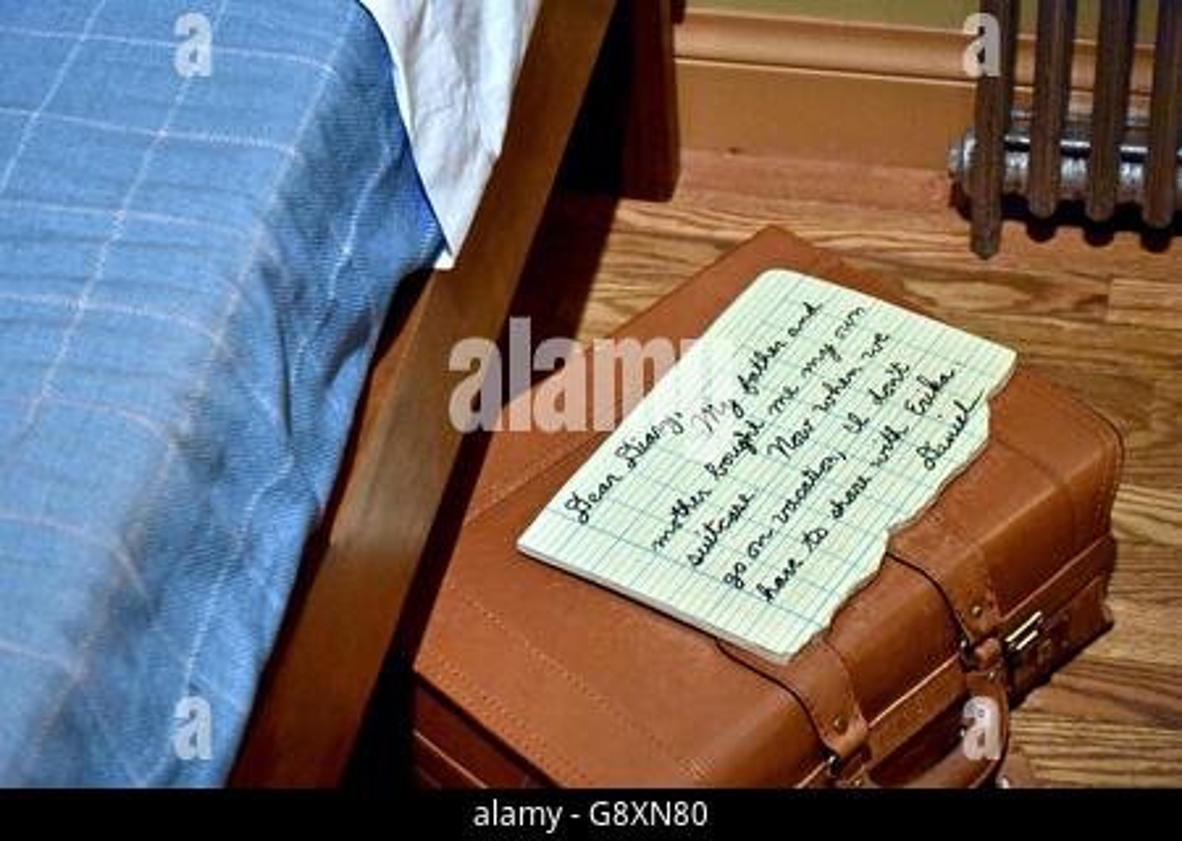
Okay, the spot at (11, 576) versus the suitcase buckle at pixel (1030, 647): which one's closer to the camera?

The spot at (11, 576)

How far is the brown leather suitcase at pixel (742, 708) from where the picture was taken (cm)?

About 181.9 cm

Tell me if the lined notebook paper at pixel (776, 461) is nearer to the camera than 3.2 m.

Yes

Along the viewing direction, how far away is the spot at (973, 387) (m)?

About 1.960 m

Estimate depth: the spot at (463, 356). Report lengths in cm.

About 193.5 cm

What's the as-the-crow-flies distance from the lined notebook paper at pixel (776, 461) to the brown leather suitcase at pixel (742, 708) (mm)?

About 178 mm

